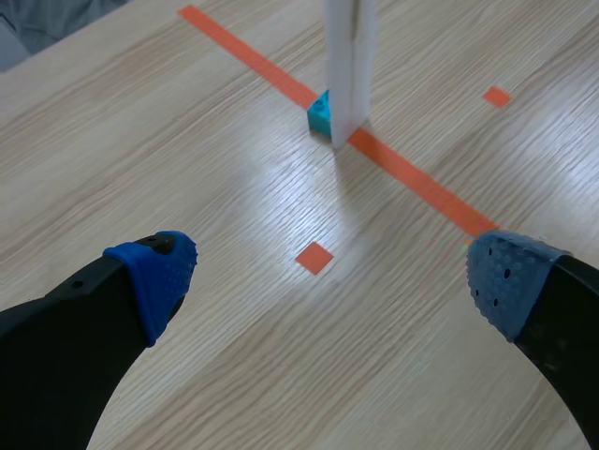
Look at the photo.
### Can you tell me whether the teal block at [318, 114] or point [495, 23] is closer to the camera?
Pretty sure it's the teal block at [318, 114].

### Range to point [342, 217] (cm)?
About 27.8 centimeters from the camera.

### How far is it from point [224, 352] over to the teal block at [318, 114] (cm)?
I'd say 19.7 centimeters.

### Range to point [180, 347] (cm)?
I'd estimate 24.6 centimeters.

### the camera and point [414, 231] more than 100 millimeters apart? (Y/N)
Y

